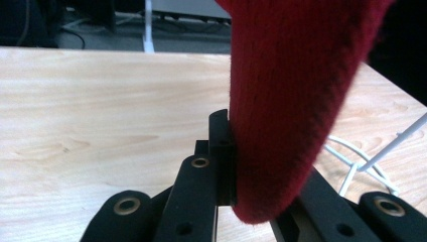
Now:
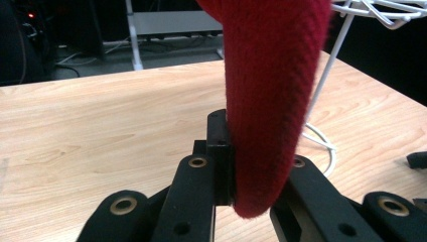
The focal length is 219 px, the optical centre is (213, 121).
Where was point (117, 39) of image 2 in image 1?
[129, 11]
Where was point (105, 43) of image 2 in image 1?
[116, 13]
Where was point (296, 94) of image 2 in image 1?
on the gripper
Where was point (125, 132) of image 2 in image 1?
[146, 132]
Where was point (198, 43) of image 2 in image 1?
[214, 30]
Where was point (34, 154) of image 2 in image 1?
[29, 147]
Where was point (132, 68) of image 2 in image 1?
[142, 45]
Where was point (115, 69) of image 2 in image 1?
[123, 43]
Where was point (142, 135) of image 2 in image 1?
[168, 139]
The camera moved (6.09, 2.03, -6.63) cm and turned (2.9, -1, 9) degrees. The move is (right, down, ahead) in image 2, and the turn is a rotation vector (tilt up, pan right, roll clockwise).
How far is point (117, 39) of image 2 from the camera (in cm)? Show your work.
Same point in image 1: (129, 11)
Lens distortion: small
Without the rotation = (129, 11) rotated by (-2.9, 1, -9) degrees = (120, 39)
Parallax in x = 120 - 117 = 3 px, too small to triangulate
Depth ~ 182.7 cm
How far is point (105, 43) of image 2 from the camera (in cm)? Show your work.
Same point in image 1: (116, 13)
Lens distortion: small
Without the rotation = (116, 13) rotated by (-2.9, 1, -9) degrees = (108, 43)
Parallax in x = 108 - 105 = 3 px, too small to triangulate
Depth ~ 180.4 cm
